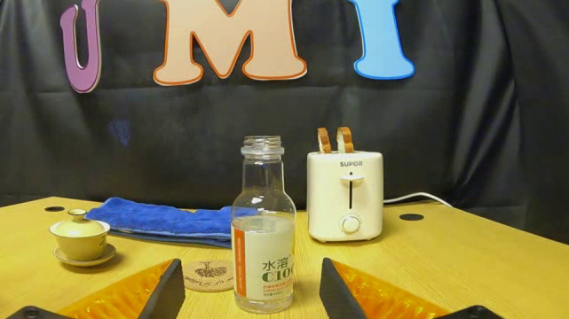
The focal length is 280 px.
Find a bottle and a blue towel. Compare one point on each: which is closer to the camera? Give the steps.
Bottle: pixel (260, 208), depth ~ 25.2 cm
Blue towel: pixel (138, 220), depth ~ 46.6 cm
Depths: 25.2 < 46.6
Closer: bottle
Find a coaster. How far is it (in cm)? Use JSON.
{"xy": [209, 277], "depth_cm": 33.5}
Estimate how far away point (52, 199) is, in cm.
68.3
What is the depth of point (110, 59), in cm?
68.3
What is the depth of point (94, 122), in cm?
70.7
